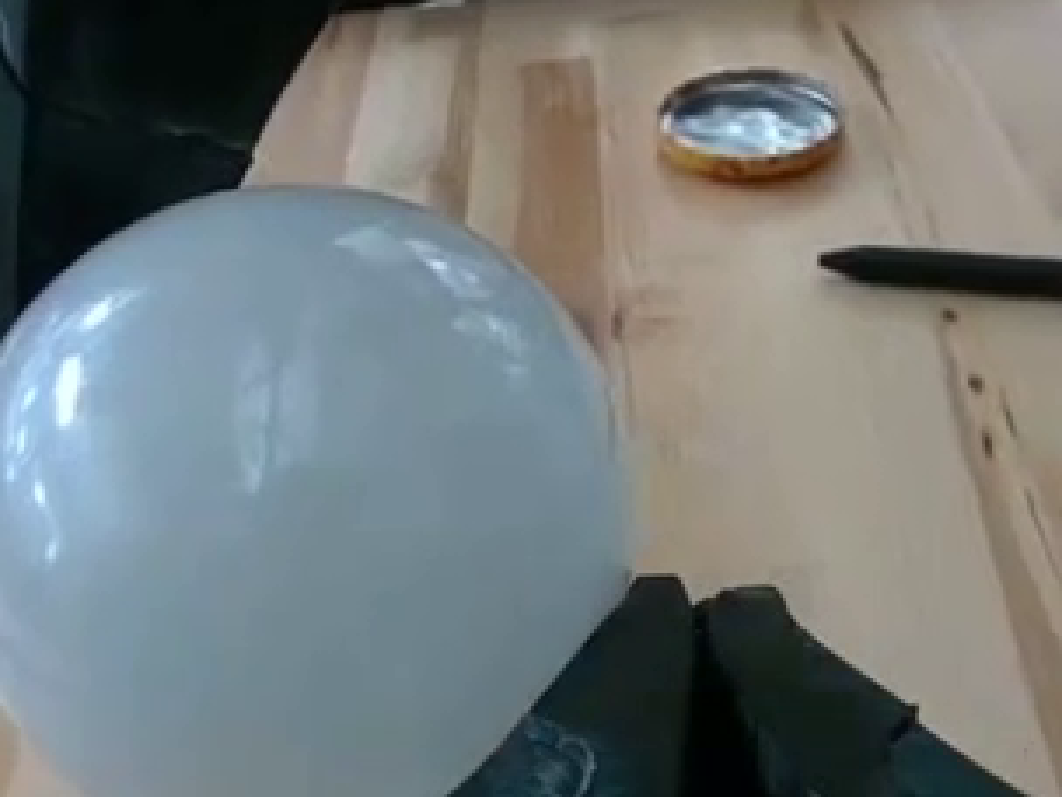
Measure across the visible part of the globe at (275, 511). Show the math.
Actual size ≈ 6.0 cm
Edge pixels: (37, 750), (519, 268)
Size in pixels = √((519 − 37)² + (750 − 268)²) = 682 px
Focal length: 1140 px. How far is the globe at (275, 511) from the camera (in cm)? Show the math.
Distance from the camera = focal length × actual size / size in pixels = 1140 × 6.0 / 682 = 10.0 cm
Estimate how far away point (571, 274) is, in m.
0.33
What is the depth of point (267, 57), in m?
0.12
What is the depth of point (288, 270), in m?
0.10
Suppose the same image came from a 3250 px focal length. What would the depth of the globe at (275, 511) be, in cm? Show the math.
Distance from the camera = focal length × actual size / size in pixels = 3250 × 6.0 / 682 = 28.6 cm
